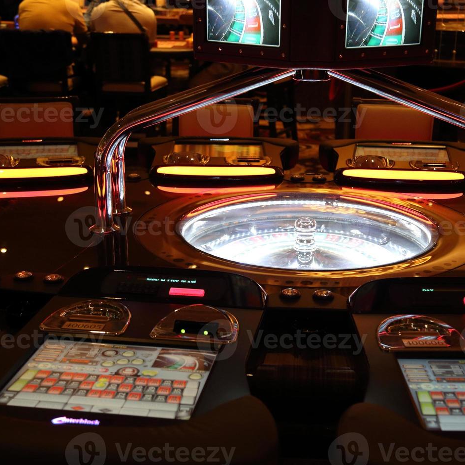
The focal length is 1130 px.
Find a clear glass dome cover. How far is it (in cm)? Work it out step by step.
Location: (308, 231)
Edges: (178, 227), (435, 235)
Size in pixels = sqrt((435 - 178)^2 + (235 - 227)^2) = 257 px
True size ≈ 76.6 cm
Distance from the camera = focal length * true size / size in pixels = 1130 * 76.6 / 257 = 336.8 cm
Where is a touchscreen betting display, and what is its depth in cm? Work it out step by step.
Location: (110, 379)
Edges: (5, 385), (206, 379)
Size in pixels = sqrt((206 - 5)^2 + (385 - 379)^2) = 201 px
True size ≈ 41.7 cm
Distance from the camera = focal length * true size / size in pixels = 1130 * 41.7 / 201 = 234.4 cm
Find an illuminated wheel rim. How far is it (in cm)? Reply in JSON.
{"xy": [427, 262], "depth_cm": 284.6}
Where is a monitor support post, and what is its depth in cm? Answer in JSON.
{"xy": [361, 78], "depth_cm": 273.1}
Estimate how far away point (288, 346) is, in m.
2.572
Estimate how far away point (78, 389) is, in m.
2.312
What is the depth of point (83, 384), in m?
2.327
